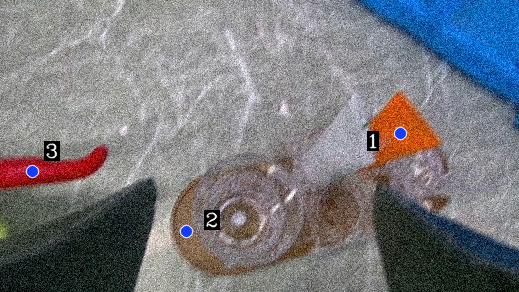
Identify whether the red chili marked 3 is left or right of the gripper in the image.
Left.

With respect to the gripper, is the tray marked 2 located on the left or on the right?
Left.

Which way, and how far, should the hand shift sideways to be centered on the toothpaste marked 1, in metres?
Right by 0.094 m.

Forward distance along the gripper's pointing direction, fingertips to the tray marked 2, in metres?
Approximately 0.081 m.

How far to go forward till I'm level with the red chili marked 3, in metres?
Approximately 0.066 m.

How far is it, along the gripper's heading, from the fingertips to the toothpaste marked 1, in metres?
Approximately 0.103 m.

